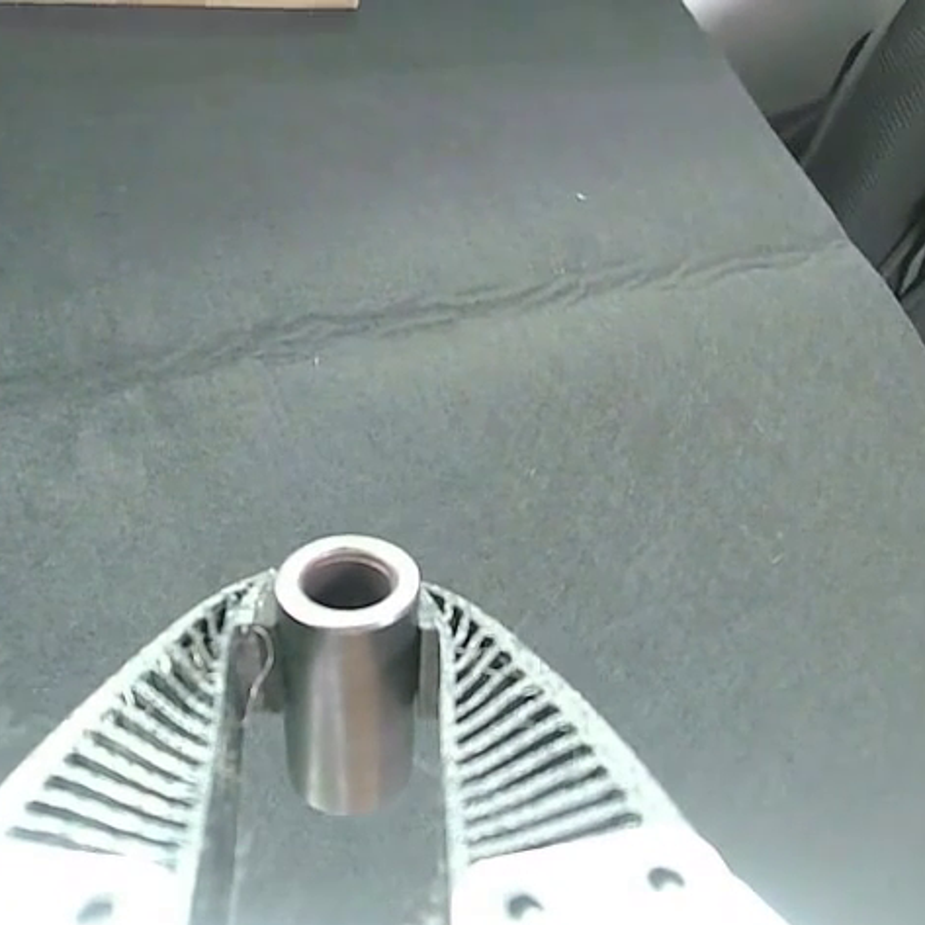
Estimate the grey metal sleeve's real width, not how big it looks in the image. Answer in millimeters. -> 19
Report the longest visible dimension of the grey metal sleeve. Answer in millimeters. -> 43
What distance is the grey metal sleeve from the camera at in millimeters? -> 122
